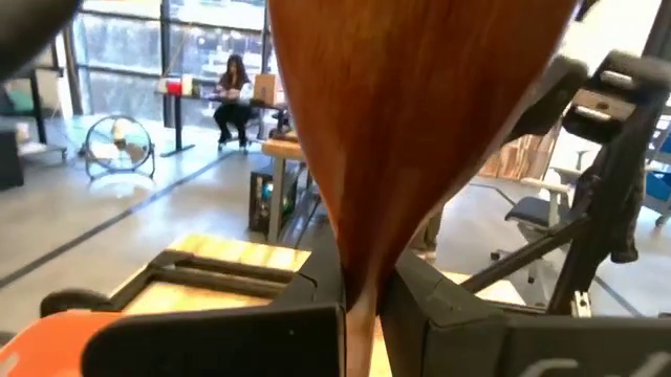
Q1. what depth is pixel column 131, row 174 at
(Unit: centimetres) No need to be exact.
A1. 349 cm

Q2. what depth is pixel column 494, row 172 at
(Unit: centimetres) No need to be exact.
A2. 476 cm

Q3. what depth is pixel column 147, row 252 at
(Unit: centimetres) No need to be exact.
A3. 222 cm

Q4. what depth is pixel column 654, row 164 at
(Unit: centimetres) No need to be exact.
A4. 328 cm

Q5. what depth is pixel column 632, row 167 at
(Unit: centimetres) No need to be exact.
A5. 48 cm

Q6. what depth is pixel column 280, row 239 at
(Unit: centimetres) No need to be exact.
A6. 226 cm

